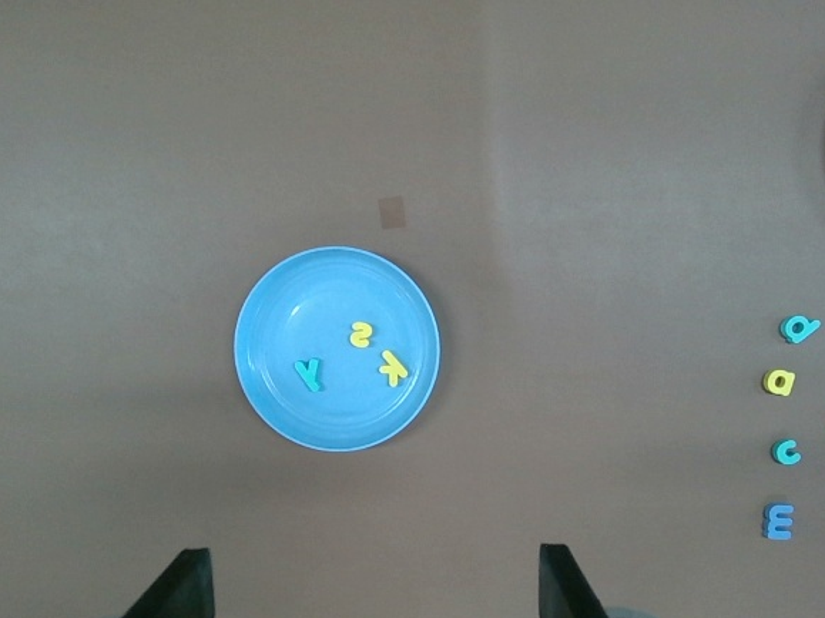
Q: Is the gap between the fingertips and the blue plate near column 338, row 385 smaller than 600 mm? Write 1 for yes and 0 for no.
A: 1
